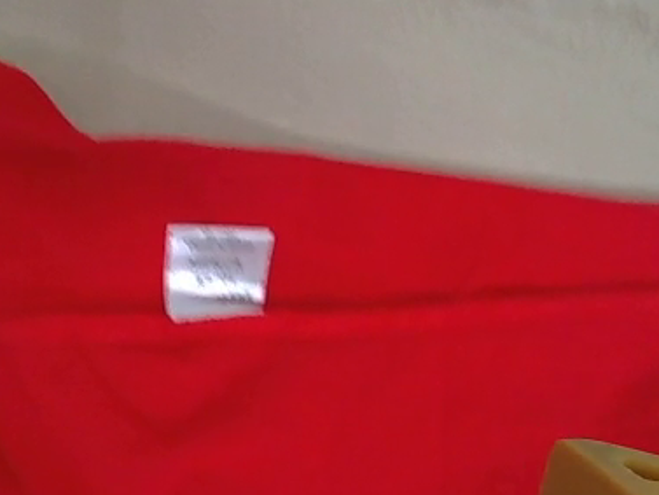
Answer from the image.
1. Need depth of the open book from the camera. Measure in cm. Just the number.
can't see any open book
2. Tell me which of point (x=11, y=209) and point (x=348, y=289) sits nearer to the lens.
point (x=11, y=209)
